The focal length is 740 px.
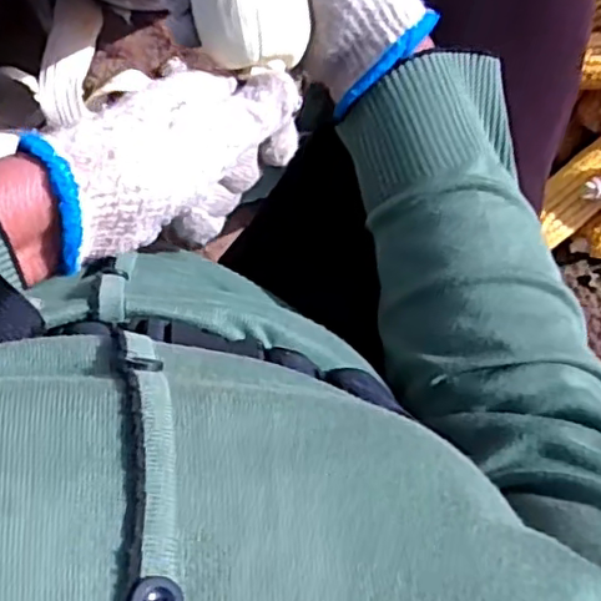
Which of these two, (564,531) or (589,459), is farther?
(589,459)

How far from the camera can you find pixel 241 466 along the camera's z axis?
0.198m

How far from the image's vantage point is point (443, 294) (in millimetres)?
342

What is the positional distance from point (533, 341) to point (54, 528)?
222 millimetres

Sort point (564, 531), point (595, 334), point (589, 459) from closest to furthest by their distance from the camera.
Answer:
point (564, 531) < point (589, 459) < point (595, 334)

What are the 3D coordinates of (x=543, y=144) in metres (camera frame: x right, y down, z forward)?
(0.132, -0.086, 0.414)

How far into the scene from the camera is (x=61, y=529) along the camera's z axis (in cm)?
17.4

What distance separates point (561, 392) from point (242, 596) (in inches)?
7.51

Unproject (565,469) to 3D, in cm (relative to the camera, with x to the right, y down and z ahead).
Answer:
(10.4, 6.7, 29.9)

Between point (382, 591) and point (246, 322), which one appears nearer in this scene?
point (382, 591)

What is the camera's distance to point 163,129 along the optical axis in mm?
315

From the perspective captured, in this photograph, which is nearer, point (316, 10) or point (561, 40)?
point (316, 10)

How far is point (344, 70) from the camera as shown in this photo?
37.5 centimetres

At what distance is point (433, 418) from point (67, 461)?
0.638 ft

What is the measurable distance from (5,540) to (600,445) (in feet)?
0.749

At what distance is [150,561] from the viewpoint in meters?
0.175

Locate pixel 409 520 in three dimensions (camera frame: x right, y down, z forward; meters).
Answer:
(0.028, 0.057, 0.196)

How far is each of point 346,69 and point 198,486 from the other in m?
0.251

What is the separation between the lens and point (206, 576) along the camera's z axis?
6.99 inches

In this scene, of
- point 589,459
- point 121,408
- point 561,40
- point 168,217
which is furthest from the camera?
point 561,40

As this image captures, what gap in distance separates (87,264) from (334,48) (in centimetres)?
16.0

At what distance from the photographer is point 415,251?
1.167 ft

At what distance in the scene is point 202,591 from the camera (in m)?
0.175
